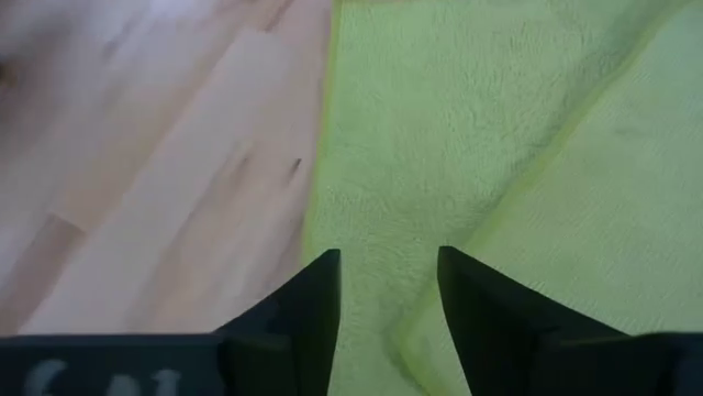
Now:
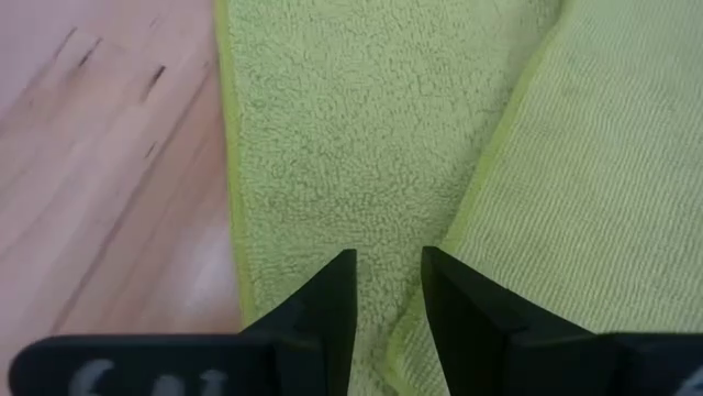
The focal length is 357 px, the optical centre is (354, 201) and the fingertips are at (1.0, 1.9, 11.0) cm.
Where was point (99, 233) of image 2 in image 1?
[258, 286]
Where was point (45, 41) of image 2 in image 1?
[222, 149]
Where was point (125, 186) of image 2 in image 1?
[276, 249]
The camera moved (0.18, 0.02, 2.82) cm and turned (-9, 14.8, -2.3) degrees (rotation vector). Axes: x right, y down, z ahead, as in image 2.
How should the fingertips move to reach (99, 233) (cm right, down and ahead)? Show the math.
Match in image 1: (258, 286)
Lens distortion: small
Without the rotation = (258, 286) rotated by (9, -14.8, 2.3) degrees = (150, 228)
Shift in x = 150 - 99 = 51 px
Pixels from centre = 150 - 354 = -204 px
Depth = (focal length * move right - pixels from centre * move ahead) / shift = (357 * 0.18 - (-204) * 2.82) / 51 = (64.26 - (-575.28)) / 51 = 639.54 / 51 = 12.5 cm
Right of the camera ~ -9.1 cm
Down from the camera ~ 1.1 cm
Offset = (right, down, depth) - fingertips = (-9.1, 1.1, 12.5) - (1.0, 1.9, 11.0) = (-10.1, -0.8, 1.5) cm
Between the fingers? no
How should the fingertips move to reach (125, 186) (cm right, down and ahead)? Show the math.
Match in image 1: (276, 249)
Lens distortion: small
Without the rotation = (276, 249) rotated by (9, -14.8, 2.3) degrees = (171, 189)
Shift in x = 171 - 125 = 46 px
Pixels from centre = 171 - 354 = -183 px
Depth = (focal length * move right - pixels from centre * move ahead) / shift = (357 * 0.18 - (-183) * 2.82) / 46 = (64.26 - (-516.06)) / 46 = 580.32 / 46 = 12.6 cm
Right of the camera = (x - centre x) * depth / focal length = (125 - 354) * 12.6 / 357 = -8.1 cm
Down from the camera = (y - centre y) * depth / focal length = (186 - 201) * 12.6 / 357 = -0.5 cm
Offset = (right, down, depth) - fingertips = (-8.1, -0.5, 12.6) - (1.0, 1.9, 11.0) = (-9.1, -2.4, 1.6) cm
Between the fingers? no
